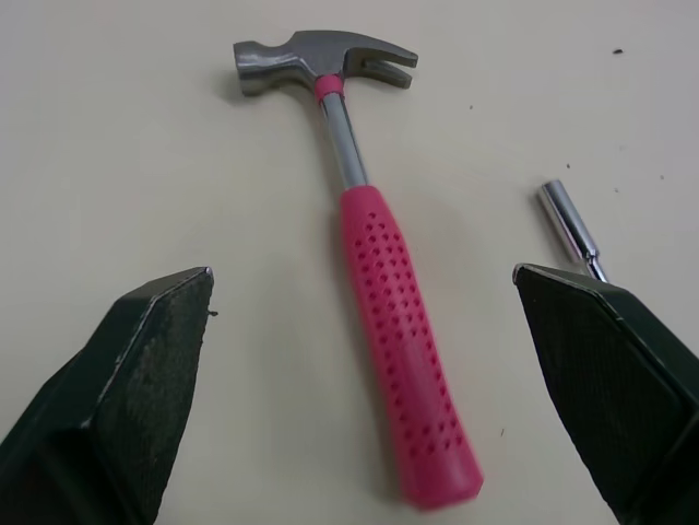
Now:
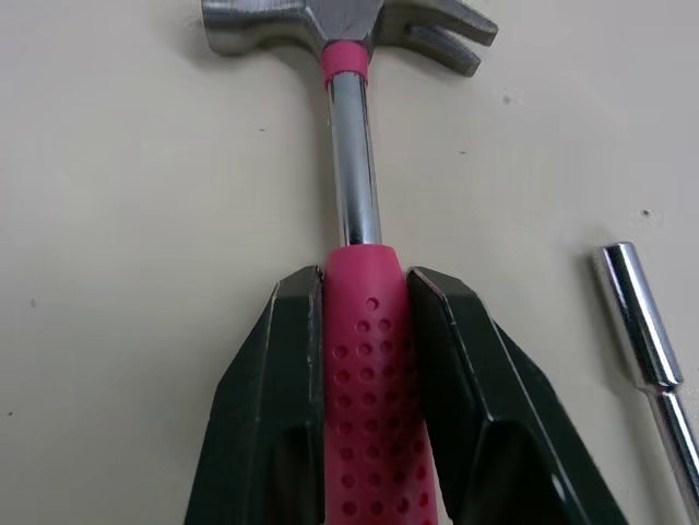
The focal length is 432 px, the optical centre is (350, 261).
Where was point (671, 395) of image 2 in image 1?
[594, 263]
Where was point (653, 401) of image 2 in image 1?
[588, 272]
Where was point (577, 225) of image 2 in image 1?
[525, 176]
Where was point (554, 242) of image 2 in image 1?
[512, 187]
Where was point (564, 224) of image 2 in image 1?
[516, 176]
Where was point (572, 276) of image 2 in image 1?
[527, 207]
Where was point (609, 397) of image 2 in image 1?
hidden
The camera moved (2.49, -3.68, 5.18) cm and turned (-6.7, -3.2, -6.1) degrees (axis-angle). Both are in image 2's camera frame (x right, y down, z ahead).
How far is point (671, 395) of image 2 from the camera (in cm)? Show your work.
In image 1: (594, 263)
Lens distortion: small
Without the rotation = (594, 263) rotated by (6.7, 3.2, 6.1) degrees = (629, 240)
Shift in y = 240 − 395 = -155 px
Pixels from centre = 240 − 261 = -21 px
Depth = (focal length × move down − pixels from centre × move ahead) ÷ shift = (432 × (-3.68) − (-21) × 5.18) ÷ (-155) = (-1589.76 − (-108.78)) ÷ (-155) = -1480.98 ÷ (-155) = 9.6 cm
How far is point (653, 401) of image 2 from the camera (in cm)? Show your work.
In image 1: (588, 272)
Lens distortion: small
Without the rotation = (588, 272) rotated by (6.7, 3.2, 6.1) degrees = (621, 248)
Shift in y = 248 − 401 = -153 px
Pixels from centre = 248 − 261 = -13 px
Depth = (focal length × move down − pixels from centre × move ahead) ÷ shift = (432 × (-3.68) − (-13) × 5.18) ÷ (-153) = (-1589.76 − (-67.34)) ÷ (-153) = -1522.42 ÷ (-153) = 10.0 cm
